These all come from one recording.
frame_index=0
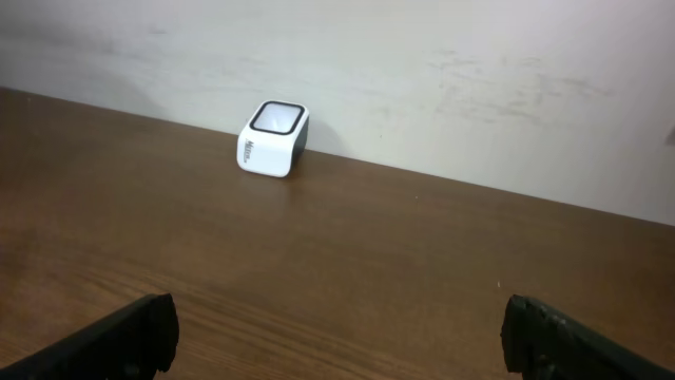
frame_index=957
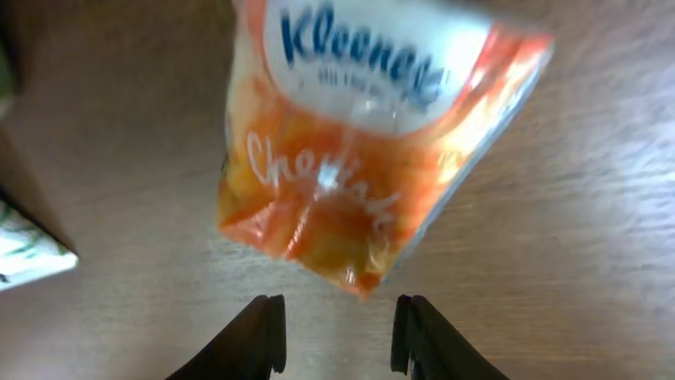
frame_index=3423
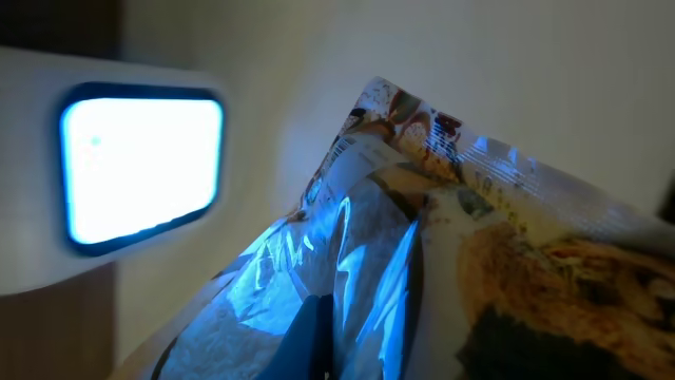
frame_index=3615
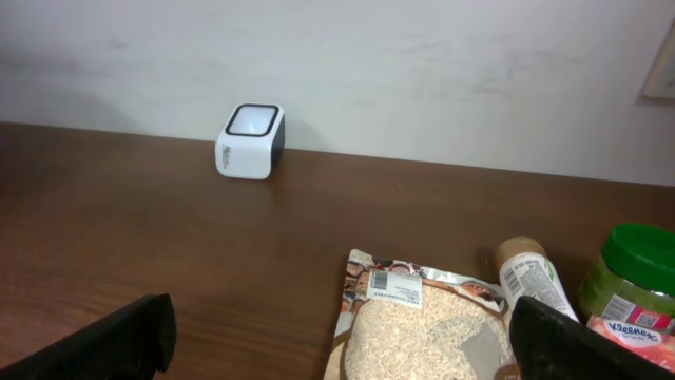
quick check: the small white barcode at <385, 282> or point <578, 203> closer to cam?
the small white barcode at <385, 282>
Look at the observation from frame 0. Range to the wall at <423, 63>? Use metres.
0.547 m
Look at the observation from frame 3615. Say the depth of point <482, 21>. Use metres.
0.494 m
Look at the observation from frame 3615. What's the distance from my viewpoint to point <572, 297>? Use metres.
0.337 m
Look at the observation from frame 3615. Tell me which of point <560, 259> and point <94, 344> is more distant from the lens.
point <560, 259>
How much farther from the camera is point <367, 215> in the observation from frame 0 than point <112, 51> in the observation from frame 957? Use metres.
0.374 m
